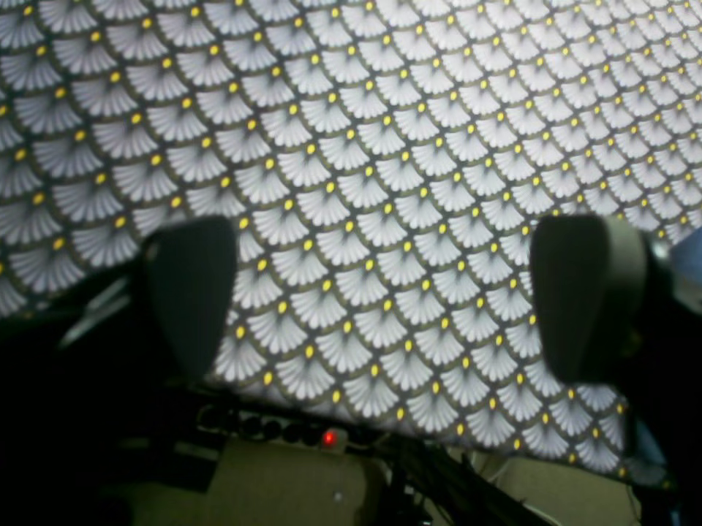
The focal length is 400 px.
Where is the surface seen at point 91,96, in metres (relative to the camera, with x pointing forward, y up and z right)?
(0.238, 0.094, -0.146)

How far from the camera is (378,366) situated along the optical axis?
233 millimetres

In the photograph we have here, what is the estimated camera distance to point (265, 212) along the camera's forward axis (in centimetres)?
24.1

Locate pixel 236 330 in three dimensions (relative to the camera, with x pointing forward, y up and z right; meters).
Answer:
(0.225, -0.037, -0.062)

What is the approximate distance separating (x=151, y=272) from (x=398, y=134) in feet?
0.73

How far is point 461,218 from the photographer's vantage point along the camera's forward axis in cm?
25.9

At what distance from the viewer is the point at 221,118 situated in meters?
0.25

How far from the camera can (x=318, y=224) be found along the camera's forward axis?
0.804 feet

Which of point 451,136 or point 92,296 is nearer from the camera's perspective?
point 92,296

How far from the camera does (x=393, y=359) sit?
0.771ft

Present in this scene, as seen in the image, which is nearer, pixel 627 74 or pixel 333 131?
pixel 333 131

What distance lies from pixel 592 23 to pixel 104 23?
1.173 feet

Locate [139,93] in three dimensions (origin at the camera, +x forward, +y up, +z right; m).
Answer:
(0.243, 0.099, -0.122)

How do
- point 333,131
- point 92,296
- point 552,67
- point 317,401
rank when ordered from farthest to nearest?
point 552,67, point 333,131, point 317,401, point 92,296

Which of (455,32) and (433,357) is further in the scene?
(455,32)

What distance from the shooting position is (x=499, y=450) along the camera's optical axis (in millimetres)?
232

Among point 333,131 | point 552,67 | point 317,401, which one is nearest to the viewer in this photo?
point 317,401

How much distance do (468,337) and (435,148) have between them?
0.13 metres

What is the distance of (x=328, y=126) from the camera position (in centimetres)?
25.8

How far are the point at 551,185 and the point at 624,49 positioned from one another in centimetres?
15.7

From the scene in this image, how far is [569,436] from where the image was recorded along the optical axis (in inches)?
9.49

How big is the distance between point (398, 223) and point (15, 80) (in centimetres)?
22.9

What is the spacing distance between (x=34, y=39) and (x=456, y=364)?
310 millimetres
